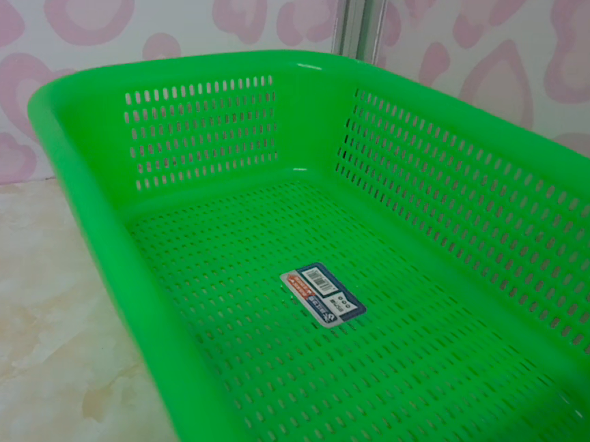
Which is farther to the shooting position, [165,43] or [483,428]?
[165,43]

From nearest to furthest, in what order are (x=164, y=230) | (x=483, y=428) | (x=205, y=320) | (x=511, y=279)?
(x=483, y=428)
(x=205, y=320)
(x=511, y=279)
(x=164, y=230)

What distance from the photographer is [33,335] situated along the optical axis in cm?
25.6

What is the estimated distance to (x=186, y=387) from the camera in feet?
0.407

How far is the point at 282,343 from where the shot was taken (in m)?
0.261

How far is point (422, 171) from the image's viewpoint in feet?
1.118

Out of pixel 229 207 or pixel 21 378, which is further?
pixel 229 207

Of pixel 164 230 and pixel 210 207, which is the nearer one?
pixel 164 230

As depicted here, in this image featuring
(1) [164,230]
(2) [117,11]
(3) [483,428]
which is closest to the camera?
(3) [483,428]

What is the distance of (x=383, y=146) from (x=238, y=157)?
116 millimetres

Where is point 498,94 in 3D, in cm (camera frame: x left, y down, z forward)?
(-14.8, -8.5, 35.8)

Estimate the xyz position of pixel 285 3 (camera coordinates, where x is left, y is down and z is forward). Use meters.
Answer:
(0.011, -0.192, 0.458)

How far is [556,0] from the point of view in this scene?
1.021 feet

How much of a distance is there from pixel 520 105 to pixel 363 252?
0.145 m

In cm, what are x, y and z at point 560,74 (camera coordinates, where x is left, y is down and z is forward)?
(-16.8, -8.5, 31.4)

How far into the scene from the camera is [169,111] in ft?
1.112

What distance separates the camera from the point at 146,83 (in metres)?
0.325

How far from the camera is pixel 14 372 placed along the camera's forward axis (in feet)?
0.766

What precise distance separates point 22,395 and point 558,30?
0.374m

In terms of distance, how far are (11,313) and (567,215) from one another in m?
0.329

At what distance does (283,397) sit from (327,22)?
0.371 meters

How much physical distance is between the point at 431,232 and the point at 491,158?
6.3 centimetres

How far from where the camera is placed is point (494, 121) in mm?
303
